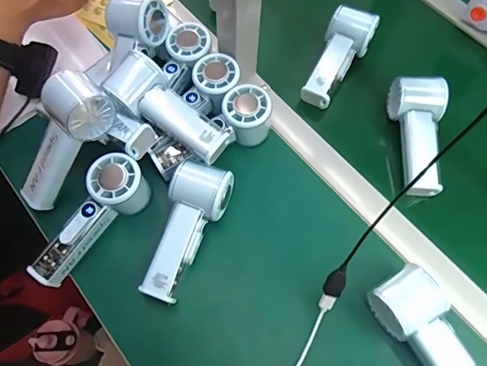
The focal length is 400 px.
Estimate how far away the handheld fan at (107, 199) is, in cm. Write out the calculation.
Endpoints: (138, 164), (29, 273)
Actual size ≈ 17.0 cm
Size in pixels = √((138 − 29)² + (273 − 164)²) = 154 px
Distance = focal length × actual size ÷ size in pixels = 400 × 17.0 ÷ 154 = 44.2 cm
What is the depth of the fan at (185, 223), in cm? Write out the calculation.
Endpoints: (207, 165), (166, 302)
Actual size ≈ 15.5 cm
Size in pixels = √((207 − 166)² + (302 − 165)²) = 143 px
Distance = focal length × actual size ÷ size in pixels = 400 × 15.5 ÷ 143 = 43.4 cm
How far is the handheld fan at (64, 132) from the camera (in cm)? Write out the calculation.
Endpoints: (77, 71), (47, 210)
Actual size ≈ 15.3 cm
Size in pixels = √((77 − 47)² + (210 − 71)²) = 142 px
Distance = focal length × actual size ÷ size in pixels = 400 × 15.3 ÷ 142 = 43.1 cm
